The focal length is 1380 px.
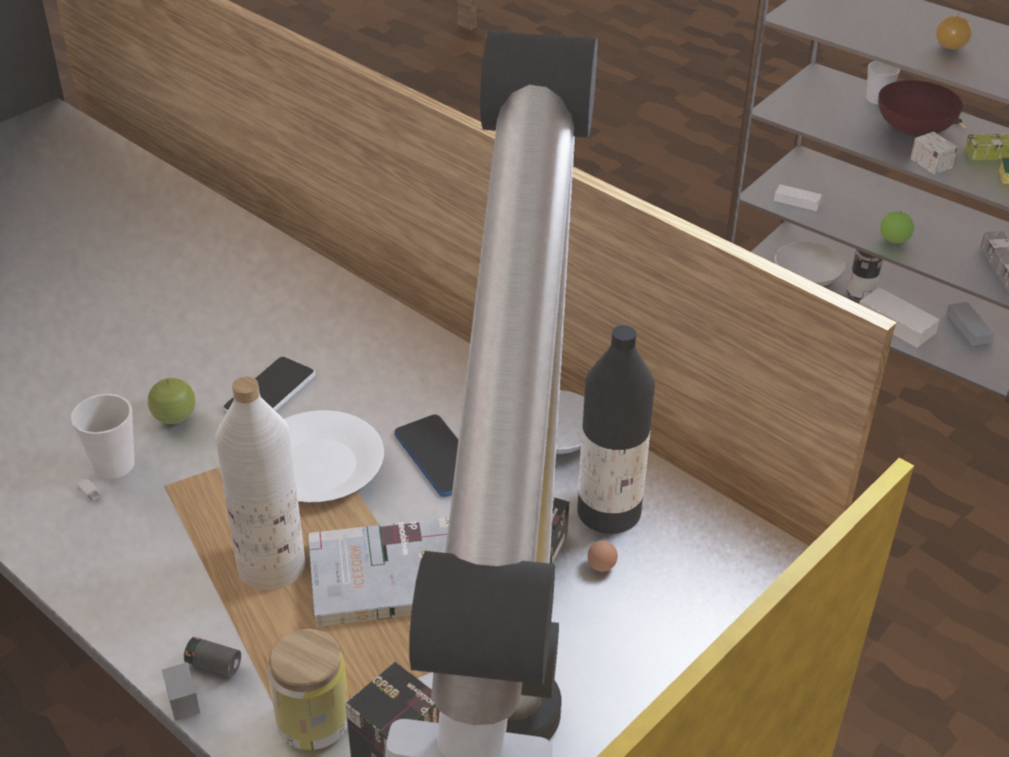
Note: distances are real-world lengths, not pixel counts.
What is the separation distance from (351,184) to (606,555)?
32.40 inches

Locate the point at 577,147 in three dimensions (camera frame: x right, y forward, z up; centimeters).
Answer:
(21.0, 400.2, 66.7)

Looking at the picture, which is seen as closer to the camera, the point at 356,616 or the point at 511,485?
the point at 511,485

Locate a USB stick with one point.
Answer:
(87,489)

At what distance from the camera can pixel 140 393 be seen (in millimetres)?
2068

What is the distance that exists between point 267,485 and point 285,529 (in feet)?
0.284

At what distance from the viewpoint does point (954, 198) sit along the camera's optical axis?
150.44 inches

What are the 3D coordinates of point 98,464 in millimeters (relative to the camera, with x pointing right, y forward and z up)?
(-559, 1909, -119)

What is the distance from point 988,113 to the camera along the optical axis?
4.178 metres

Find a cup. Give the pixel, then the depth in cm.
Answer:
(106, 434), 186.3 cm

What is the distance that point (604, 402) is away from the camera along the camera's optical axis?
171.6 cm

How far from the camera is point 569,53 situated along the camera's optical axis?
3.823 ft

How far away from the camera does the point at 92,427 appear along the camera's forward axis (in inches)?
76.10

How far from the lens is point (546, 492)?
4.649ft

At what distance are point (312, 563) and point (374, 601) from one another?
10.6cm

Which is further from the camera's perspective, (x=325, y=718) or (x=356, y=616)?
(x=356, y=616)

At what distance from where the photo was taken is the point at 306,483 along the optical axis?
1922 mm

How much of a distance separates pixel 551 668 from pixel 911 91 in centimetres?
215.0

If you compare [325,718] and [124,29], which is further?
[124,29]
